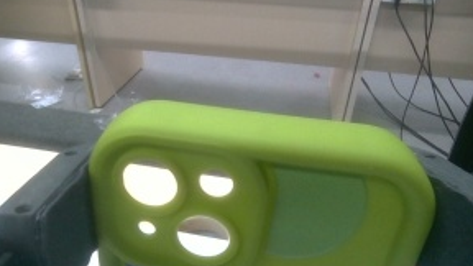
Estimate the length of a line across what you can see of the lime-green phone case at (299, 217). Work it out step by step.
Actual span ≈ 7.7 cm
Edge pixels: (96, 217), (431, 217)
Span in the image = 431 - 96 = 335 px
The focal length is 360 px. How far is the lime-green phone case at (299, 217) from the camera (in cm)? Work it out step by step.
Depth = focal length * actual span / span in the image = 360 * 7.7 / 335 = 8.3 cm
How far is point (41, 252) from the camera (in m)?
0.07
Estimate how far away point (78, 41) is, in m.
1.59
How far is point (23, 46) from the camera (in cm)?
249.4
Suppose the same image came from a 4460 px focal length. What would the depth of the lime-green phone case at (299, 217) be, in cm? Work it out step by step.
Depth = focal length * actual span / span in the image = 4460 * 7.7 / 335 = 102.5 cm
